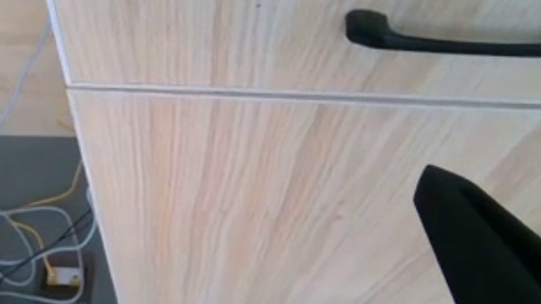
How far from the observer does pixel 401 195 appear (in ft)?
1.61

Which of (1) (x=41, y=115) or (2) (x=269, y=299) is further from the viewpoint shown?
(1) (x=41, y=115)

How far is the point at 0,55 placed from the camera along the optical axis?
0.93 metres

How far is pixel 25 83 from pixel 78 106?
0.70m

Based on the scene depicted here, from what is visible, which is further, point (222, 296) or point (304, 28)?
point (222, 296)

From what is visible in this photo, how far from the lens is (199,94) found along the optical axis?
1.190 ft

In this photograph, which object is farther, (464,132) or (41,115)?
(41,115)

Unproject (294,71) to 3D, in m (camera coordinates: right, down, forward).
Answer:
(0.012, -0.047, 0.352)

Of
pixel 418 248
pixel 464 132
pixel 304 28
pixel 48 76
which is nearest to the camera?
pixel 304 28

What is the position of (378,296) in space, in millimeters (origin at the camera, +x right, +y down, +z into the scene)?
(121, 166, 693)

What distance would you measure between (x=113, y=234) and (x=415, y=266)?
304 mm

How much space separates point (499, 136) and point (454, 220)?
32.3 cm

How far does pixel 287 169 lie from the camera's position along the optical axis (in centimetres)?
44.4

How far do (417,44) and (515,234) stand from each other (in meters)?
0.22

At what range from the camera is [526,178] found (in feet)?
1.56

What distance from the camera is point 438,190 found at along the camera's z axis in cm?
13.0

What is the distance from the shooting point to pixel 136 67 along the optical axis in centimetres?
33.7

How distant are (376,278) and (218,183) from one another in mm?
264

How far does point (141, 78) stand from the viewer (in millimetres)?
345

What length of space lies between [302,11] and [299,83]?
58 millimetres

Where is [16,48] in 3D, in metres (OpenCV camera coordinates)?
(-0.415, -0.174, 0.915)

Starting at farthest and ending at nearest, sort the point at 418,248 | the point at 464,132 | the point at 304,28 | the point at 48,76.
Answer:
the point at 48,76
the point at 418,248
the point at 464,132
the point at 304,28

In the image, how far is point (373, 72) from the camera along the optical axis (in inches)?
14.13
